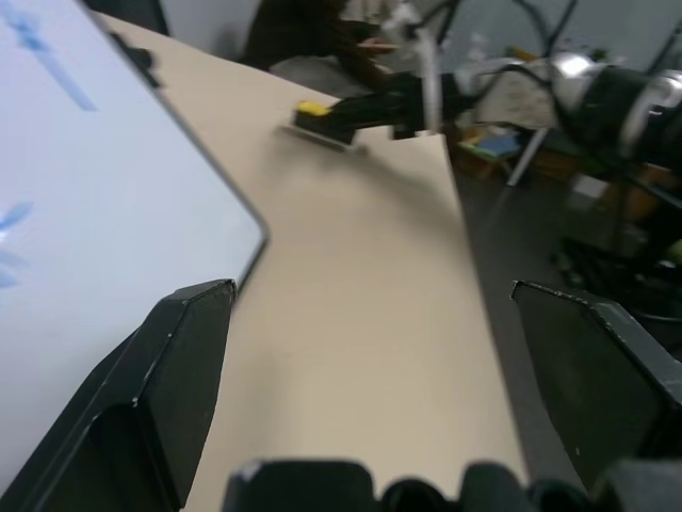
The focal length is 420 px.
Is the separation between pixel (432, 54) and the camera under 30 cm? No
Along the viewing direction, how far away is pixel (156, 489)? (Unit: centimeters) About 6.5 cm
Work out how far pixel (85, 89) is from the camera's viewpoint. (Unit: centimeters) About 19.9 cm
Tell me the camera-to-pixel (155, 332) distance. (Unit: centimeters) About 6.8 cm
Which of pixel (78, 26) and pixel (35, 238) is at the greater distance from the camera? Pixel (78, 26)
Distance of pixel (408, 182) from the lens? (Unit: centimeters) About 46.2 cm
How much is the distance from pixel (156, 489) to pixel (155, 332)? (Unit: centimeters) About 2.4 cm
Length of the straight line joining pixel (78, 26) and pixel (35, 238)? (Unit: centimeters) About 12.7 cm
